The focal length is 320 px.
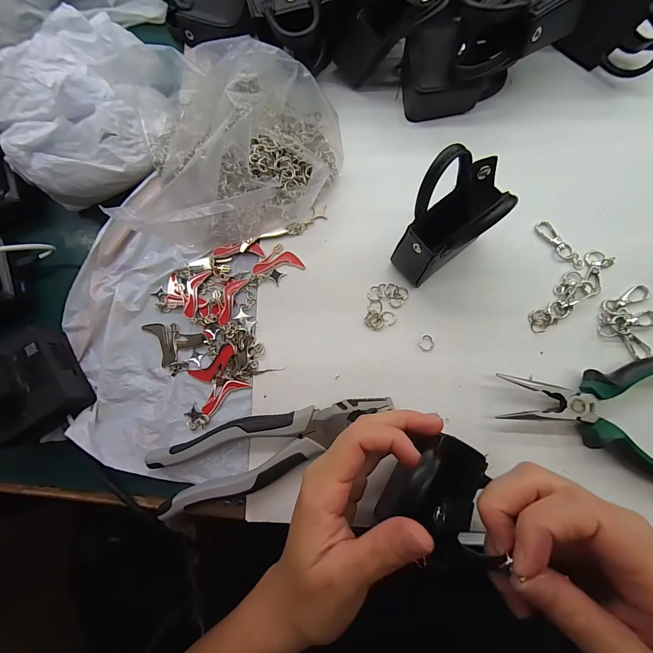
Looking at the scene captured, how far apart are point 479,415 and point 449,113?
0.912ft

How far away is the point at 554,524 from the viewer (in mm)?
130

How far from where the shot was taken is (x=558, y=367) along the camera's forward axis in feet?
0.84

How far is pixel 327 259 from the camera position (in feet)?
0.94

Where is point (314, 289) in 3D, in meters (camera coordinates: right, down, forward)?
(-0.011, -0.033, 0.285)

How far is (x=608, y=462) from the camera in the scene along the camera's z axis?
0.23m

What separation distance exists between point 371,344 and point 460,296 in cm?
8.8

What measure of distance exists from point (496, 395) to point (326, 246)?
19.2 centimetres

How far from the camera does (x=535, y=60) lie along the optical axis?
11.87 inches

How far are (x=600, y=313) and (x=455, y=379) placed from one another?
131mm

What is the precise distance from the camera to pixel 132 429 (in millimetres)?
267

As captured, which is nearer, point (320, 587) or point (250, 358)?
point (320, 587)

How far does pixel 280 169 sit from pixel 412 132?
13.5cm

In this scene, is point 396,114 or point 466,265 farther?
point 396,114

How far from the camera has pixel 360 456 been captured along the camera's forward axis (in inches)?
6.85

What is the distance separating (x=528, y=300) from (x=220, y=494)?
29.7cm

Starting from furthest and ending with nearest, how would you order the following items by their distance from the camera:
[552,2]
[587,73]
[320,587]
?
1. [587,73]
2. [552,2]
3. [320,587]

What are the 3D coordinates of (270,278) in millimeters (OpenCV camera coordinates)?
(-51, -44, 286)

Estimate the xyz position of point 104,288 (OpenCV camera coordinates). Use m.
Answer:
(-0.201, -0.034, 0.285)

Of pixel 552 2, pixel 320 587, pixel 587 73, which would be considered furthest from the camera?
pixel 587 73

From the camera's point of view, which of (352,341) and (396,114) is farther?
(396,114)

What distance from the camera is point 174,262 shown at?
0.29m

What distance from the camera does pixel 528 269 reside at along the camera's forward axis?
0.27 m
